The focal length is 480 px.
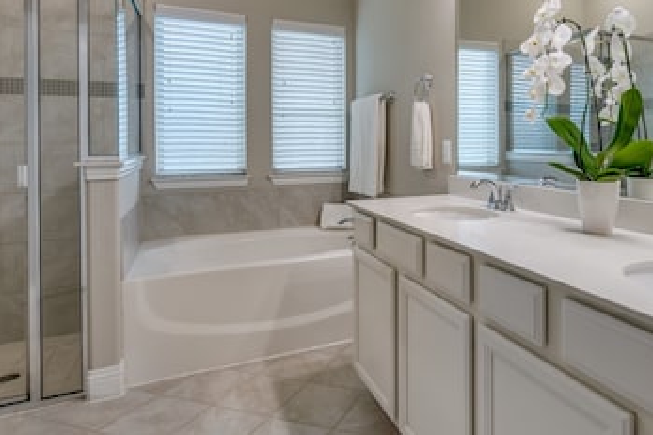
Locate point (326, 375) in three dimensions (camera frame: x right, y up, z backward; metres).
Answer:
(0.04, -0.75, -2.55)

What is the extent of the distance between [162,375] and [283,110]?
186cm

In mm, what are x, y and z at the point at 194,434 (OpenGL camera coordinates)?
(-467, -817, -2190)

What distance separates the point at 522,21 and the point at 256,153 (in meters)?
2.30

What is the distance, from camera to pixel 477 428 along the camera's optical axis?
4.21 feet

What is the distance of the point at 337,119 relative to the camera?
3742 millimetres

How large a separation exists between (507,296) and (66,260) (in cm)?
212

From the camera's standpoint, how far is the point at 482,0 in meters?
1.96

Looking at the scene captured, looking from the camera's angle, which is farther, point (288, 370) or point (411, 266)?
point (288, 370)

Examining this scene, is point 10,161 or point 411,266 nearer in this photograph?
point 411,266

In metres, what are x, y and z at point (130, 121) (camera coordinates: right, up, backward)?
(-1.06, 0.57, -3.00)

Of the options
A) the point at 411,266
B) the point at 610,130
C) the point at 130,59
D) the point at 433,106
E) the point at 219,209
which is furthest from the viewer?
the point at 219,209

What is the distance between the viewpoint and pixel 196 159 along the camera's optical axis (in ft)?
11.7

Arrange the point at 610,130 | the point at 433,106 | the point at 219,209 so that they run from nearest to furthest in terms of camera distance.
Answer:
1. the point at 610,130
2. the point at 433,106
3. the point at 219,209

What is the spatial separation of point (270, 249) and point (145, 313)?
1029 millimetres

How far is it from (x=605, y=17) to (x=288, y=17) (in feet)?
8.65

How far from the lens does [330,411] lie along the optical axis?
7.29 feet

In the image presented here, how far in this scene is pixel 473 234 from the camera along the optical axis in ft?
4.49

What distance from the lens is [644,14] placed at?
1.18 m

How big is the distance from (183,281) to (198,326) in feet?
0.81

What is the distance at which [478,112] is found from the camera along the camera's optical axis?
2081 millimetres

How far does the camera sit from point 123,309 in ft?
8.49
